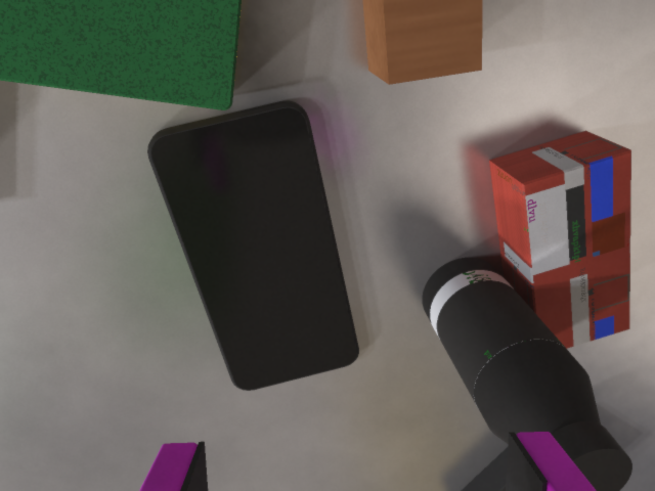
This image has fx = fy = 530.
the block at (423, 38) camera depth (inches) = 8.0
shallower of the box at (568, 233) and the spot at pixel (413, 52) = spot at pixel (413, 52)
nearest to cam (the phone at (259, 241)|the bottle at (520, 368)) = bottle
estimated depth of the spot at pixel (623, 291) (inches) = 10.7
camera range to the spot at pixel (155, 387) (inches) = 11.9
